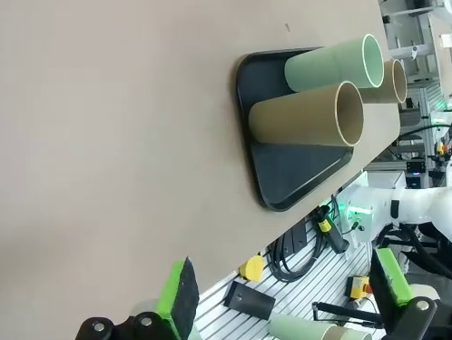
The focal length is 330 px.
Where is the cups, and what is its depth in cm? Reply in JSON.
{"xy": [309, 115], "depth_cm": 41.8}
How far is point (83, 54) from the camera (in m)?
0.310
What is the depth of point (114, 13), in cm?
33.7
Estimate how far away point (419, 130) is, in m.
2.270
